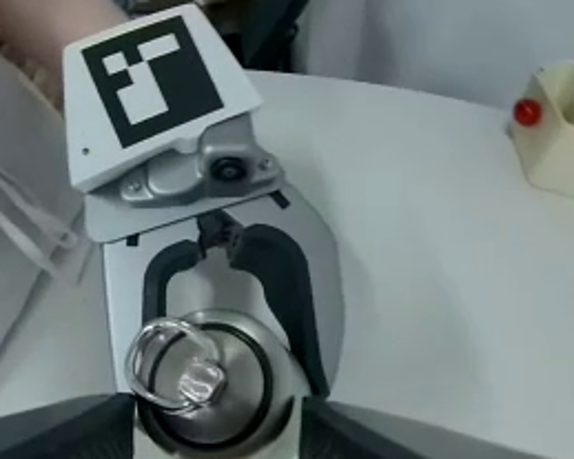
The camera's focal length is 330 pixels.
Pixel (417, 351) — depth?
245 millimetres.

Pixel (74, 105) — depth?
124 millimetres.

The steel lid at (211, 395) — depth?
91 millimetres.

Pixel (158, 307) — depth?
157 millimetres.

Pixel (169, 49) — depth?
138 millimetres.

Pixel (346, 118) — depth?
409 millimetres.

